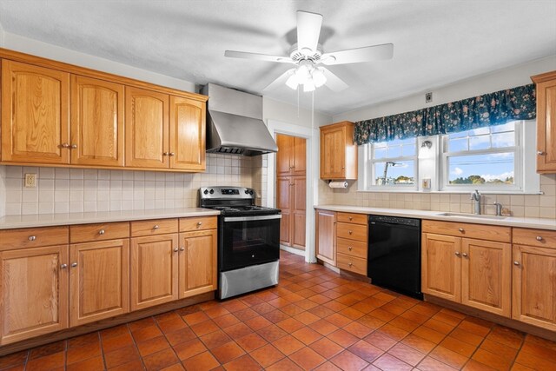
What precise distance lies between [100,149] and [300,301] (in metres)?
2.34

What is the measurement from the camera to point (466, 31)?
2018mm

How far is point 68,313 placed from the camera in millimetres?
1955

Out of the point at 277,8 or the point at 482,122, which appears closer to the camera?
the point at 277,8

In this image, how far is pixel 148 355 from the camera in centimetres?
182

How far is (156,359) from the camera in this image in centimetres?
179

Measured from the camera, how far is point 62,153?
83.8 inches

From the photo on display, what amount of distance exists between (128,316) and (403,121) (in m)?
3.65

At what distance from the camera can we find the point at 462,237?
7.97ft

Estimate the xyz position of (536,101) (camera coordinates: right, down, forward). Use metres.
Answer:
(2.28, -0.74, 2.35)

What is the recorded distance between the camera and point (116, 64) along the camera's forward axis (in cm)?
258

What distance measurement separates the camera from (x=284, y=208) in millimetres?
4797

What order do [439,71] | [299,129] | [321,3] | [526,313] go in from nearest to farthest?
[321,3], [526,313], [439,71], [299,129]

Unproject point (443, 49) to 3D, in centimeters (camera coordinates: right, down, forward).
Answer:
(142, -117, 228)

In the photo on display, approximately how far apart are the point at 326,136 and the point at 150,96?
8.21 feet

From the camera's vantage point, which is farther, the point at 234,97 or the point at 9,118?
the point at 234,97

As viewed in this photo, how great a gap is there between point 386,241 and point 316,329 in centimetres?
135

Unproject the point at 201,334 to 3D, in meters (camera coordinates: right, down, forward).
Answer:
(-0.61, 1.17, 2.10)

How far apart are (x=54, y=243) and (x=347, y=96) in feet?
11.0

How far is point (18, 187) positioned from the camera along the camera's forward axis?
2178mm

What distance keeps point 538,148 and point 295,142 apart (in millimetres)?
3004

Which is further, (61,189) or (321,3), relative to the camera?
(61,189)

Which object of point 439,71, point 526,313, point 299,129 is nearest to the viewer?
point 526,313
